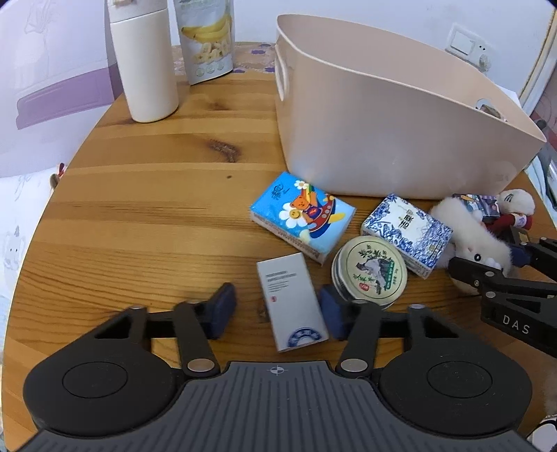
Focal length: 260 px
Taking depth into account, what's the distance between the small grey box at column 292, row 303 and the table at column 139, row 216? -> Around 0.138 m
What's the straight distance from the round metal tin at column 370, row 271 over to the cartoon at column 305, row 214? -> Around 0.058 m
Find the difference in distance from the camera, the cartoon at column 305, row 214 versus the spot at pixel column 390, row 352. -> Around 0.035 m
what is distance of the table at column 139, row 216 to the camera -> Around 0.190 m
